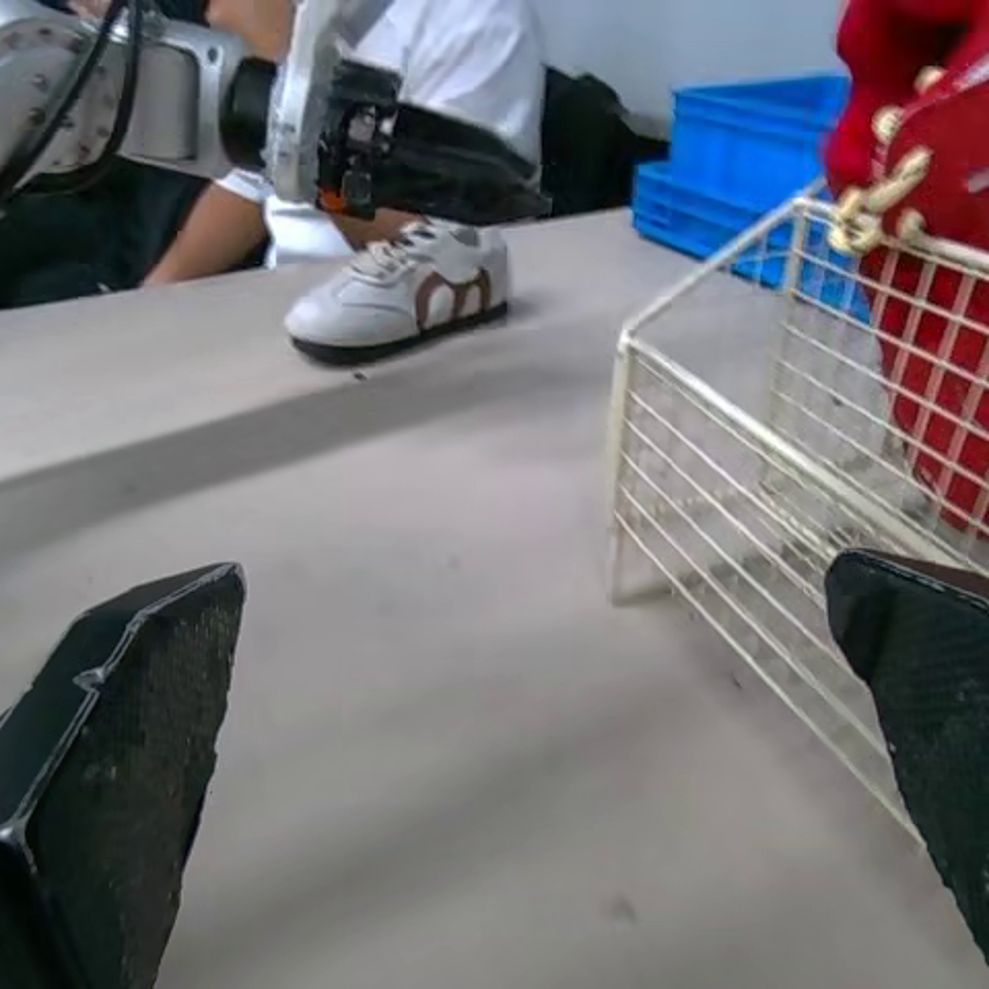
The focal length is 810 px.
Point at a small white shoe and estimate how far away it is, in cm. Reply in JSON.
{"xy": [402, 310], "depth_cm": 49.2}
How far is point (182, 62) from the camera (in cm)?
33.2
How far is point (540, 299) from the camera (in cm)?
57.7
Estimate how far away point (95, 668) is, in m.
0.07
